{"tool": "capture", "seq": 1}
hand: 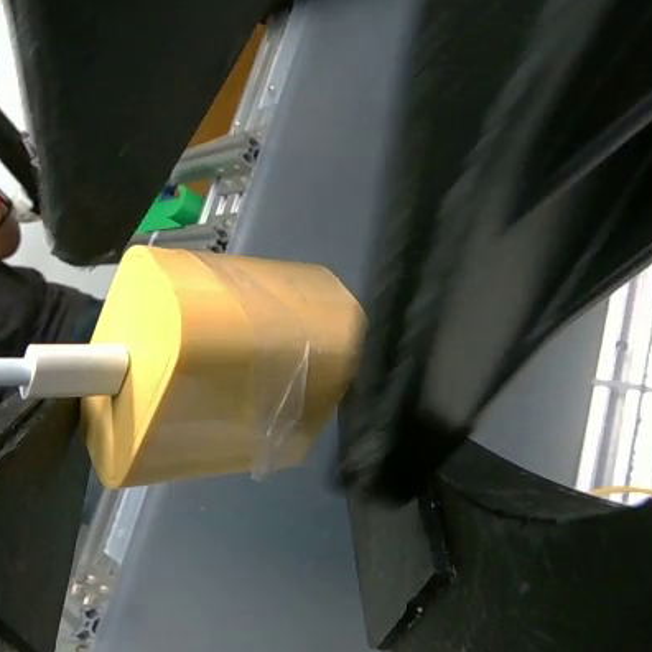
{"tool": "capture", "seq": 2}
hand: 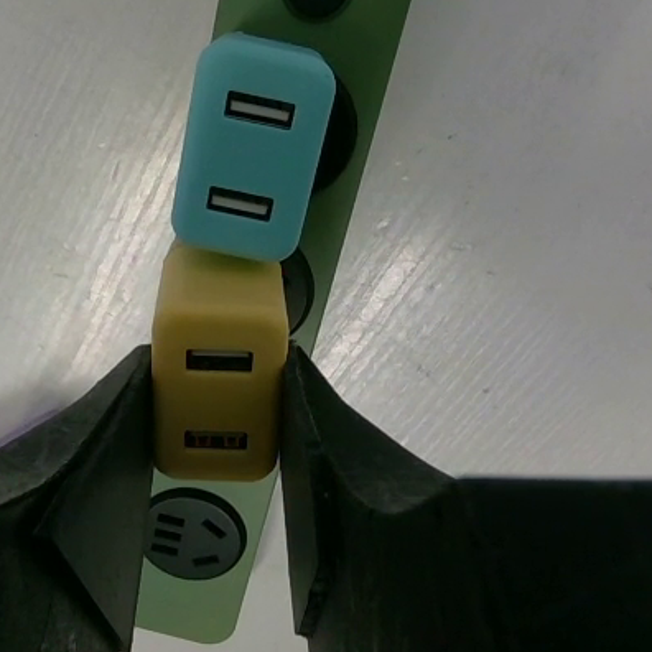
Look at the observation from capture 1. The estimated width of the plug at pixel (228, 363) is 4.1 centimetres.
